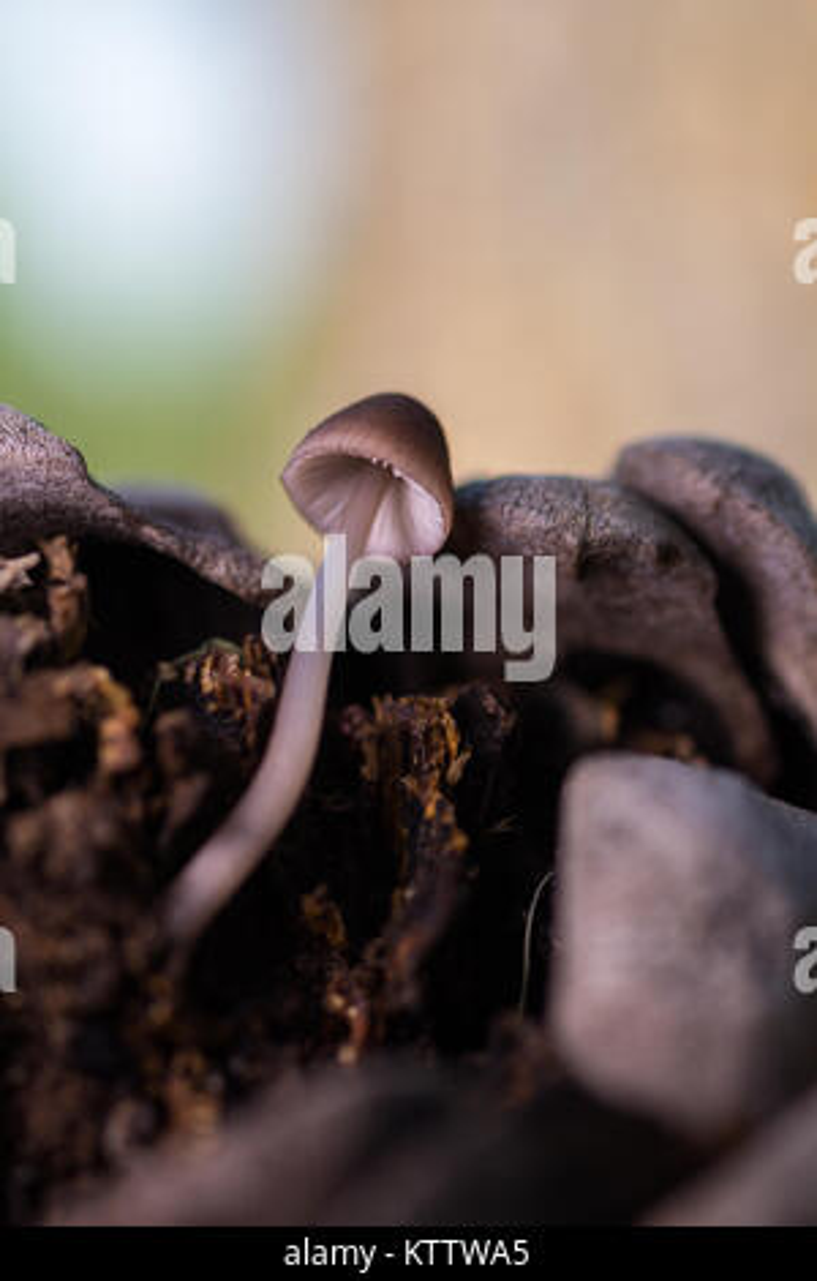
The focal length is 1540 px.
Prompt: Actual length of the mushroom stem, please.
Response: 2.4 cm

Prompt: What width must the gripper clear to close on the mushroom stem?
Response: 0.2 cm

